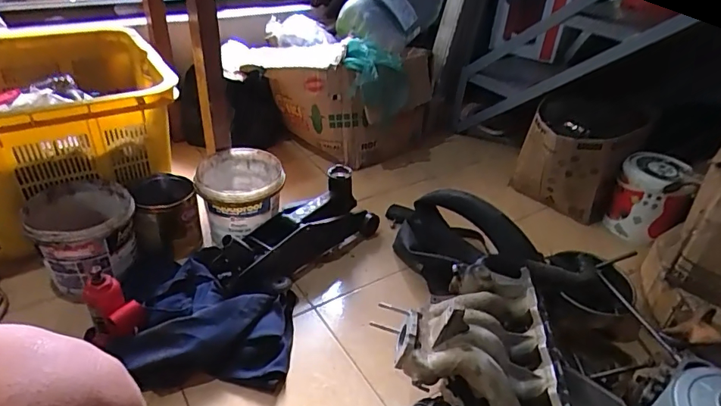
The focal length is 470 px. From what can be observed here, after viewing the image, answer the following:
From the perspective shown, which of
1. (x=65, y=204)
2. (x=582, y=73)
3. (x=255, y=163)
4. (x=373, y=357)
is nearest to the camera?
(x=373, y=357)

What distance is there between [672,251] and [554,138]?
1.516 ft

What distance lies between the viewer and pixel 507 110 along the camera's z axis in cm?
171.3

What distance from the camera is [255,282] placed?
41.50 inches

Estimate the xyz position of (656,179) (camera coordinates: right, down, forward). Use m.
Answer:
(0.796, -0.062, 1.274)

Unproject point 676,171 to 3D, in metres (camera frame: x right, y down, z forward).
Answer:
(0.881, -0.088, 1.319)

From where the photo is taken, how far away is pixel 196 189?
44.18 inches

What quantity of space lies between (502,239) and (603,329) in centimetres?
28.5

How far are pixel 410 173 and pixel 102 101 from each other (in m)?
0.934

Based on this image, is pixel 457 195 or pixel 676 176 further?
pixel 676 176

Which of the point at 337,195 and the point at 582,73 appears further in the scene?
the point at 582,73

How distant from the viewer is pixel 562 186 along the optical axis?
4.563ft

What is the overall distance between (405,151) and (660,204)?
0.763 metres

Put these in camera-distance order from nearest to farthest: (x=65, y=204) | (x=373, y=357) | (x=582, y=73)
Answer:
(x=373, y=357) → (x=65, y=204) → (x=582, y=73)

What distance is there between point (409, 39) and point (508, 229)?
3.113ft

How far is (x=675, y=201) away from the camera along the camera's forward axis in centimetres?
125.8

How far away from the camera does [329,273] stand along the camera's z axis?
1.190m

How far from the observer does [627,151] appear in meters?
1.350

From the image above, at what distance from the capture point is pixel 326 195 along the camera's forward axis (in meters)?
1.197

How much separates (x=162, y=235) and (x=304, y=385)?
0.522 metres

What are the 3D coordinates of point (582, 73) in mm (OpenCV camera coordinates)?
(661, -386, 1409)

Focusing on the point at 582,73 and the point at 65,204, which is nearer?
the point at 65,204

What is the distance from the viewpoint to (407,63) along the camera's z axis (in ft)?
5.093
